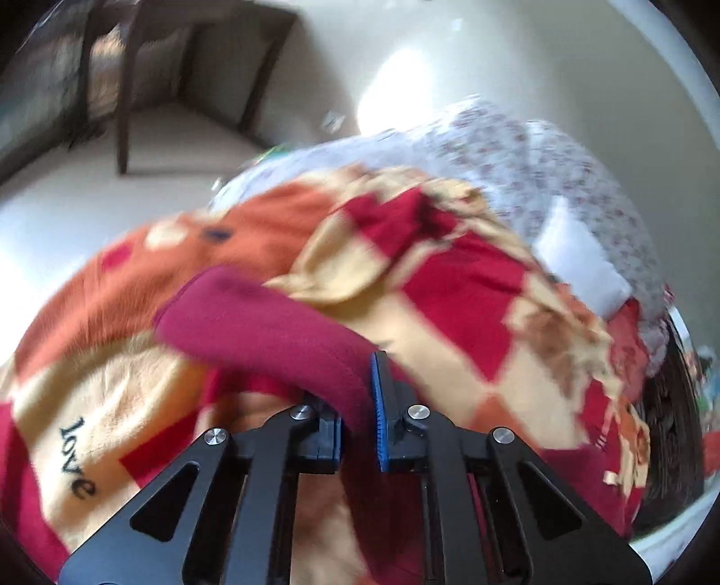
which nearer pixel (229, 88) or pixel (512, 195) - Pixel (512, 195)
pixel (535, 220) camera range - 25.0 in
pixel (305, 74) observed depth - 40.3 in
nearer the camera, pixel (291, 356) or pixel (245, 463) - Pixel (245, 463)
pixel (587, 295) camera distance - 21.6 in
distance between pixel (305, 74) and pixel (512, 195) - 43.8 in
